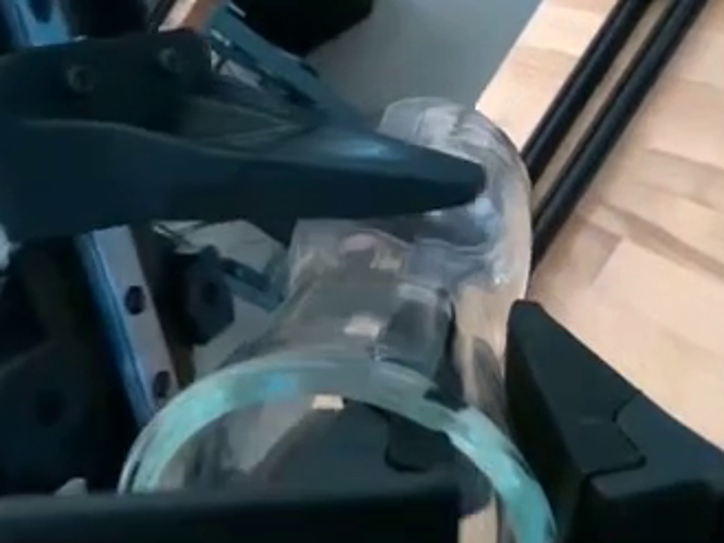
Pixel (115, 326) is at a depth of 14.9 centimetres.
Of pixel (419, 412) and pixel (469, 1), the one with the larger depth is pixel (469, 1).
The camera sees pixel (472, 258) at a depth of 11.0 centimetres.
